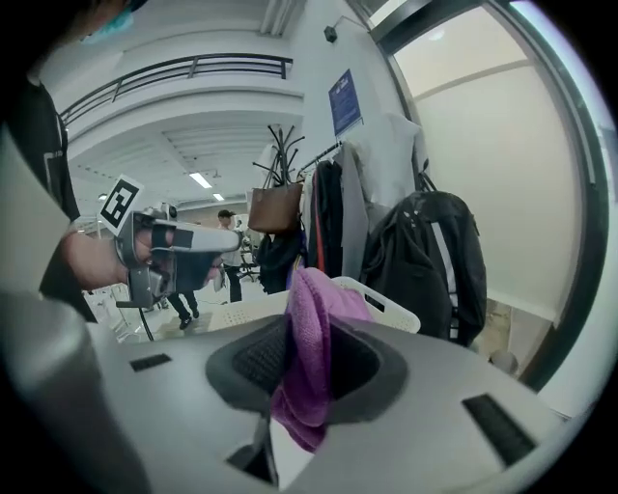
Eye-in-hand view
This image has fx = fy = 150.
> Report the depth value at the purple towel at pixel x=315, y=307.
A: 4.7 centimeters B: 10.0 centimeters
B
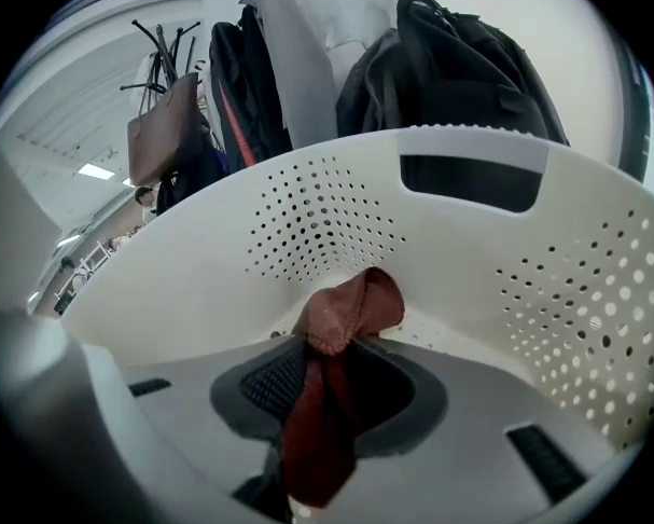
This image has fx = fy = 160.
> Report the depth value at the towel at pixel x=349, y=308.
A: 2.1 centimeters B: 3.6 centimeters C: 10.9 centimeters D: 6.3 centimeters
C
